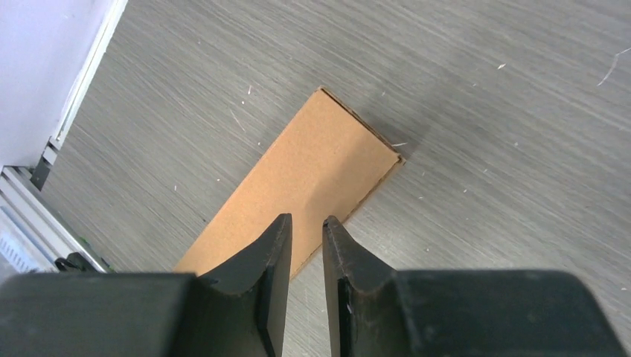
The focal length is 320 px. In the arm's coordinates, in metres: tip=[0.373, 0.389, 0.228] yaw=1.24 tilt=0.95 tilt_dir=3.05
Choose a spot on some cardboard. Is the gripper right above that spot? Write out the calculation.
Cardboard: at (327, 163)
Where the gripper would land: (370, 206)
Gap right in the picture ≈ 0.004 m
Gap up in the picture ≈ 0.029 m
Picture right, in the arm's axes = (cos(yaw), sin(yaw)) = (cos(1.24), sin(1.24)) = (0.325, 0.946)
Picture up, in the arm's axes = (-sin(yaw), cos(yaw)) = (-0.946, 0.325)
Move = gap right × picture right + gap up × picture up = 0.004 × (0.325, 0.946) + 0.029 × (-0.946, 0.325) = (-0.026, 0.013) m
Target = tip + move = (0.373, 0.389) + (-0.026, 0.013) = (0.347, 0.402) m
Distance to move = √((-0.026)² + 0.013²) = 0.029 m
Lined up (within 0.02 m)? 0.029 ≥ 0.02, so no
